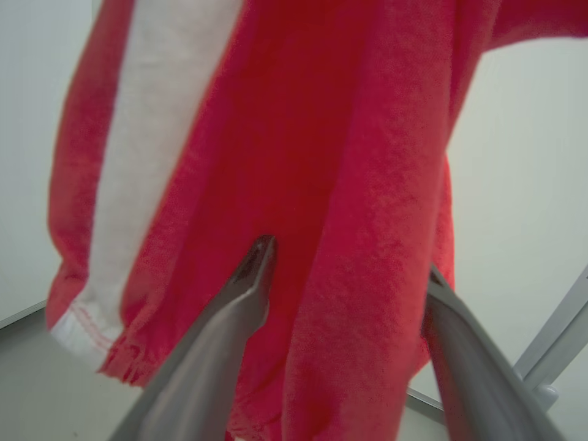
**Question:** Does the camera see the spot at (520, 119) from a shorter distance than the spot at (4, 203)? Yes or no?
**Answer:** yes

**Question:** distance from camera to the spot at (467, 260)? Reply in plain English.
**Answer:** Its depth is about 48.4 centimeters.

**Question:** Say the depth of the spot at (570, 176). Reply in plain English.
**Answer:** 38.6 centimeters, roughly.

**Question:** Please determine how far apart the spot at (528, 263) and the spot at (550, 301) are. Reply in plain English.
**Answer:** I'd say 7.6 centimeters.

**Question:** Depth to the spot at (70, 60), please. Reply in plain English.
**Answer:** 49.8 centimeters.

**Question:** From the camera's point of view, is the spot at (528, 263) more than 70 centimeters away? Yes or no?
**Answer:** no

